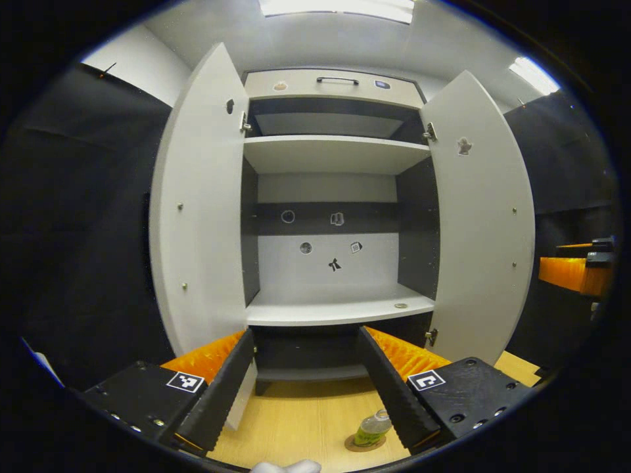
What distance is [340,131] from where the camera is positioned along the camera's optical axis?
61.3 centimetres

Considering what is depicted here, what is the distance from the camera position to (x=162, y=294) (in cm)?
14.8

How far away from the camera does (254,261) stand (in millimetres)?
576

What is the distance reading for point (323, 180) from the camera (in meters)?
0.67

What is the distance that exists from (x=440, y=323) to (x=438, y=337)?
0.04m

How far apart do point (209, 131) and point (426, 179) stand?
0.51 meters

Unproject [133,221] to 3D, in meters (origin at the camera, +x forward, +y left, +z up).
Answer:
(0.609, 0.727, 0.071)

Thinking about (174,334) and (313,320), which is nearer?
(174,334)

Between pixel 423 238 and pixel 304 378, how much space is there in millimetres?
518

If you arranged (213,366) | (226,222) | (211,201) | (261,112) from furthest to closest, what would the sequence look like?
(261,112) → (226,222) → (211,201) → (213,366)

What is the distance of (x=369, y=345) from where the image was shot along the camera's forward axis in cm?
12.2

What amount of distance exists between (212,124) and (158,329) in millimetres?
948

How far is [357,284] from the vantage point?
2.208ft

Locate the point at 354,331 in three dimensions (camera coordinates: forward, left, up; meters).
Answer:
(0.655, -0.140, -0.374)

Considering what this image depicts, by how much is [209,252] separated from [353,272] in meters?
0.51

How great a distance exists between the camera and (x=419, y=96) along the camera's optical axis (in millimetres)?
417

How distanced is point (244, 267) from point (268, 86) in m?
0.52

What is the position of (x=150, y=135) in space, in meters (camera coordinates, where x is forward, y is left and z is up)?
(0.623, 0.738, 0.532)

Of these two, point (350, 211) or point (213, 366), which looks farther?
point (350, 211)

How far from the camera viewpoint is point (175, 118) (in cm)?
15.0

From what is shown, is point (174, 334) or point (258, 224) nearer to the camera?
point (174, 334)

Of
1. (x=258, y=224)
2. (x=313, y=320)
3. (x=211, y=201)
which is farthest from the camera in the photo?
(x=258, y=224)

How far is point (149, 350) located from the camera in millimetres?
558
